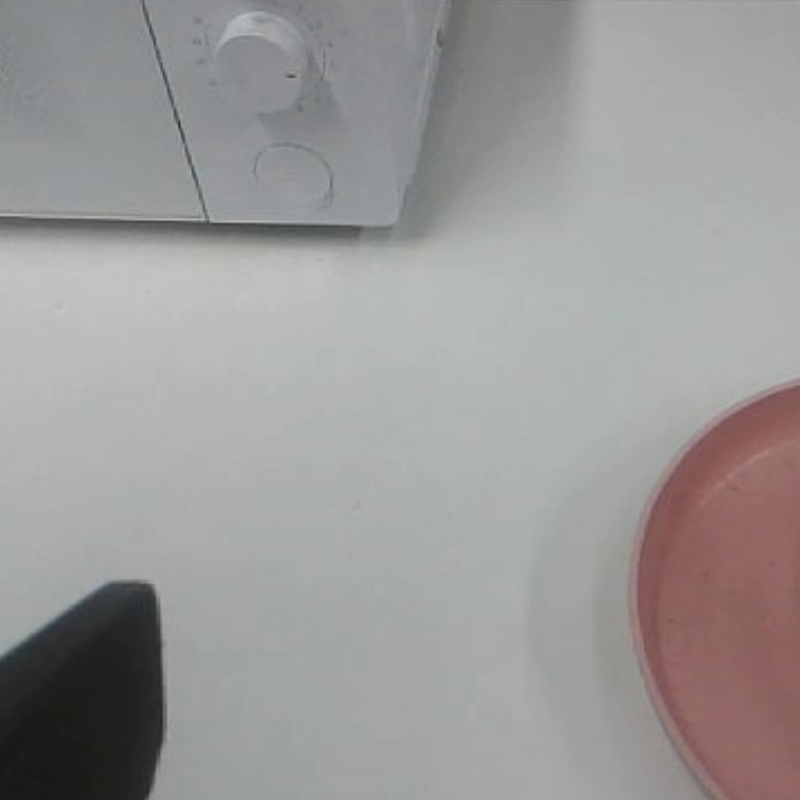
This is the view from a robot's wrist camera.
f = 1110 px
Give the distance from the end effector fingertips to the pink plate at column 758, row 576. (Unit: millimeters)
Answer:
289
